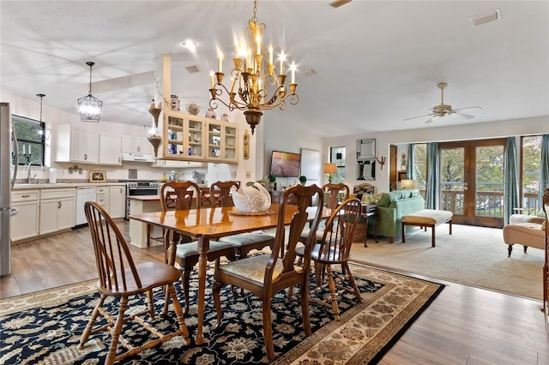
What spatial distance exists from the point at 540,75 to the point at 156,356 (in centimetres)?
593

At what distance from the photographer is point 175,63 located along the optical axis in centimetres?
461

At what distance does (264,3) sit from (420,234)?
505cm

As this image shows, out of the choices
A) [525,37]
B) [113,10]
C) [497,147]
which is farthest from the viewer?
[497,147]

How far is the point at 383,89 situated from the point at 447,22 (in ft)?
6.64

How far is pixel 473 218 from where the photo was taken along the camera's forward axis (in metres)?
7.05

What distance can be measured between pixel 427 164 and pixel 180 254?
7.52 metres

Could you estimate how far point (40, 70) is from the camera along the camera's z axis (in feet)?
13.3

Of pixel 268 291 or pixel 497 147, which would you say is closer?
pixel 268 291

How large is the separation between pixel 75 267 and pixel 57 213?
7.74 ft

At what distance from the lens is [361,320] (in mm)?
2186

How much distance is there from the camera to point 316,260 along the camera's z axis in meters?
2.27

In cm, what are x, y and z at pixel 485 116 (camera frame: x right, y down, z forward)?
(443, -140, 594)

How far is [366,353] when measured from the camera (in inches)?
69.7

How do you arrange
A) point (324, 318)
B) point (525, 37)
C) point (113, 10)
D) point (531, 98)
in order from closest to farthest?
point (324, 318) → point (113, 10) → point (525, 37) → point (531, 98)

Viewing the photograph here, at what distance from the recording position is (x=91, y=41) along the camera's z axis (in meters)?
3.39

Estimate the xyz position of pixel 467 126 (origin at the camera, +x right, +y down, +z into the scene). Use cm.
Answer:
(450, -131, 660)

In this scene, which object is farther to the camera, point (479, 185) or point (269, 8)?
point (479, 185)

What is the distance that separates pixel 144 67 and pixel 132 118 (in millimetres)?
3096

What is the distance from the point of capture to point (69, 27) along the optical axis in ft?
10.0

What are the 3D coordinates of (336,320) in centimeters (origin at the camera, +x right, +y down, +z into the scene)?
(48, 106, 217)

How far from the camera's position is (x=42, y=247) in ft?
13.8

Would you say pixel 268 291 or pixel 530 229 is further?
pixel 530 229
